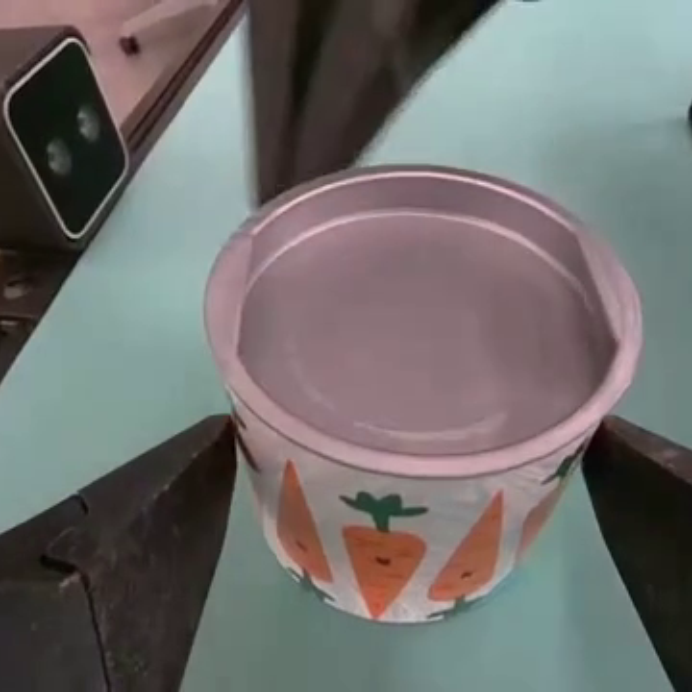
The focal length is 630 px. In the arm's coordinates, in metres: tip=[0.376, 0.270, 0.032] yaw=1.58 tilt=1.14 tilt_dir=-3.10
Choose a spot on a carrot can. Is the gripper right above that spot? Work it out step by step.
Carrot can: at (421, 385)
Spot straight below the gripper: (425, 452)
Error right in the image ≈ -0.001 m
Error up in the image ≈ -0.001 m
Image right, in the arm's axes = (cos(yaw), sin(yaw)) = (cos(1.58), sin(1.58)) = (-0.009, 1.000)
Image up, in the arm's axes = (-sin(yaw), cos(yaw)) = (-1.000, -0.009)
Move = error right * image right + error up * image up = -0.001 * (-0.009, 1.000) + (-0.001) * (-1.000, -0.009) = (0.001, -0.001) m
Target = tip + move = (0.376, 0.270) + (0.001, -0.001) = (0.377, 0.269) m
Length of the move = sqrt(0.001^2 + (-0.001)^2) = 0.001 m
Lined up (within 0.02 m)? 0.001 < 0.02, so yes
